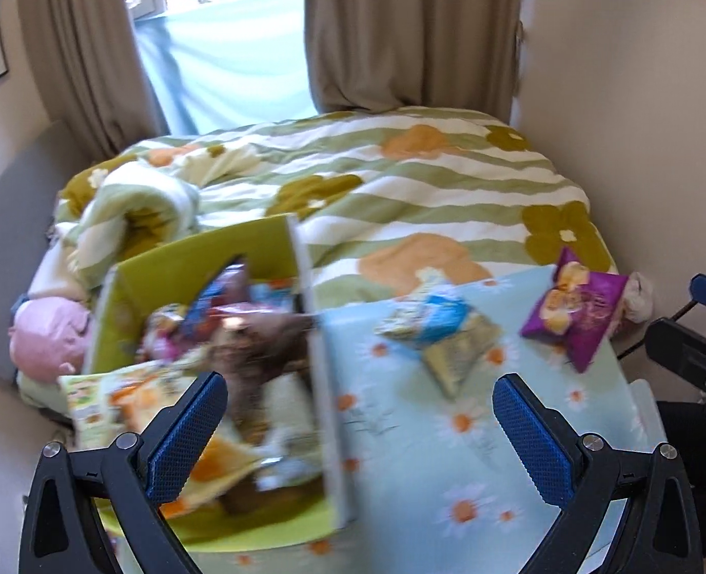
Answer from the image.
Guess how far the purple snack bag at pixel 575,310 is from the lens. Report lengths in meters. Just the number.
0.298

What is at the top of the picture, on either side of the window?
Brown curtains

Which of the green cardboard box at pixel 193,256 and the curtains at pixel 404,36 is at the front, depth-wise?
green cardboard box

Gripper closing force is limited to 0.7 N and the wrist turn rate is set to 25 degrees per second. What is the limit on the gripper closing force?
The gripper closing force is limited to 0.7 N.

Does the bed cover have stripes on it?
Yes, it does.

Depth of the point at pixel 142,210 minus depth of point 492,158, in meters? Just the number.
-0.407

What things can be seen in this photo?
A bed with a patterned cover, curtains, a window, a box of packets, loose snack bags, a flowered cloth, a pink object and gripper fingers.

